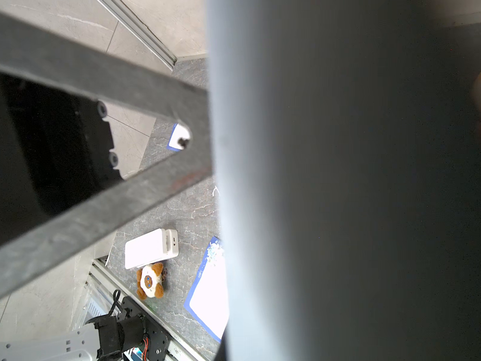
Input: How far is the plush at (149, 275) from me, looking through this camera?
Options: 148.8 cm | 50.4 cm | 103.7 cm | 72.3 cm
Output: 50.4 cm
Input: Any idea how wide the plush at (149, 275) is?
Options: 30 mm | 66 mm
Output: 66 mm
